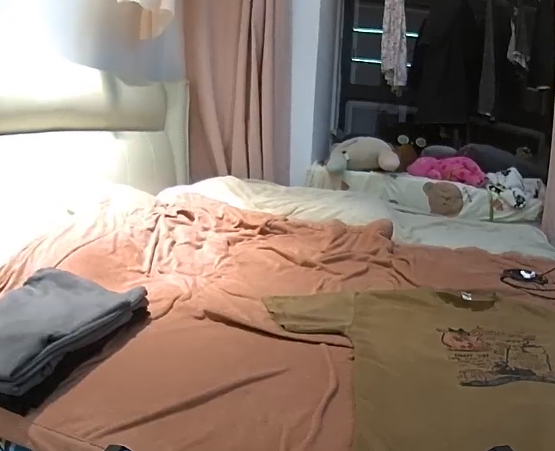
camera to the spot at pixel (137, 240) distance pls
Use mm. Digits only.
977
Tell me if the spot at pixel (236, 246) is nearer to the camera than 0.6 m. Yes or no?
no
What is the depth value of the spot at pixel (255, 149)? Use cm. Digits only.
196.5
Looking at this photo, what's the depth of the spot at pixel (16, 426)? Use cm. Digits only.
35.2
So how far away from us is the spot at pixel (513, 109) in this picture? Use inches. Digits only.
95.4
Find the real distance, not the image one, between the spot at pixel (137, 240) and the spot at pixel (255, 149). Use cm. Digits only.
109.4
